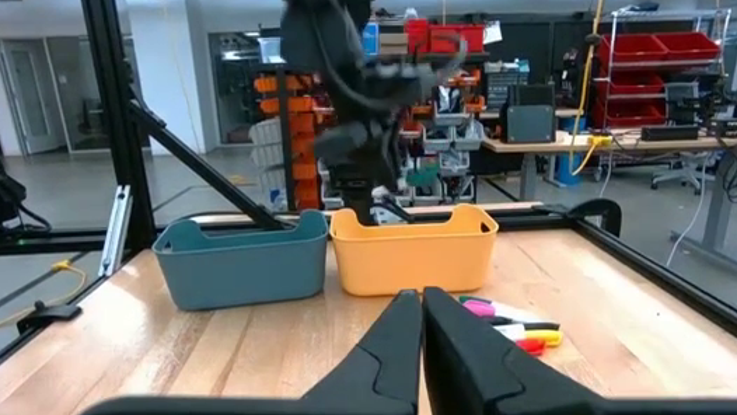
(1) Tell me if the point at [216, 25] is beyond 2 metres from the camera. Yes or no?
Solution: yes
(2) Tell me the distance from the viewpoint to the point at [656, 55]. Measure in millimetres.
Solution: 3510 millimetres
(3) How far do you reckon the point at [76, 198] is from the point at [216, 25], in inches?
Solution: 97 inches
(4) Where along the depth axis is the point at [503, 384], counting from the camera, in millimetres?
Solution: 60 millimetres
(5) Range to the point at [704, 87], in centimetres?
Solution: 350 centimetres
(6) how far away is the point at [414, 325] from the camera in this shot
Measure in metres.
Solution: 0.08 metres
